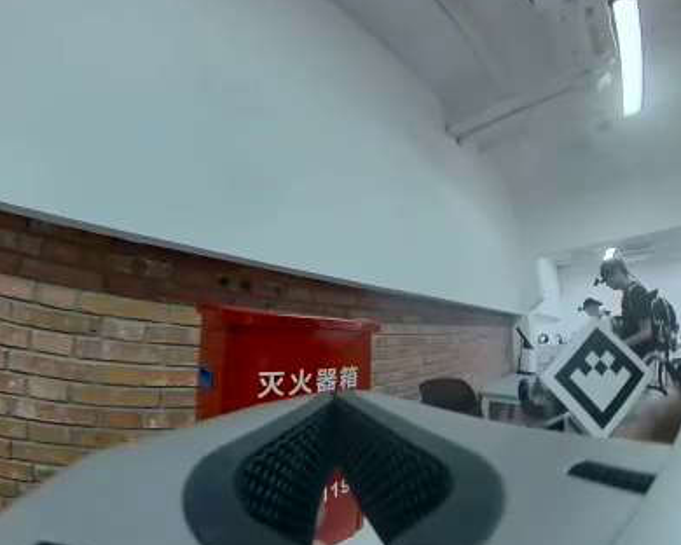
distance from camera to the spot at pixel [416, 198]? Round it.

136 cm

What's the distance between the spot at pixel [194, 187] and the spot at pixel [481, 159]? Round it.

283 cm

The spot at pixel [194, 187] and the spot at pixel [481, 159]: which is further from the camera?

The spot at pixel [481, 159]

how far away is the spot at pixel [168, 166] from the camera in this shot
Round it.

56 cm

The spot at pixel [367, 266] farther than the spot at pixel [288, 388] by? Round it.

58 cm

Depth estimate for the spot at pixel [168, 224], please. Round it.

55 cm

How far is the spot at pixel [416, 198] located from the spot at pixel [168, 224]? Round it.

119 cm

